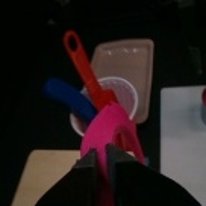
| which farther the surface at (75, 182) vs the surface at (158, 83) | The surface at (158, 83). |
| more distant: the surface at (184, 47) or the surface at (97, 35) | The surface at (97, 35). |
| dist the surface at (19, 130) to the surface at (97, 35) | 318 millimeters. |
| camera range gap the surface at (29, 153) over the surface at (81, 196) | 438 millimeters. |
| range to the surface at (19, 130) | 577 millimeters. |
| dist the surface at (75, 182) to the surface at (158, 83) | 467 millimeters. |
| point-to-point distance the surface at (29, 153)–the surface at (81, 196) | 469 millimeters. |
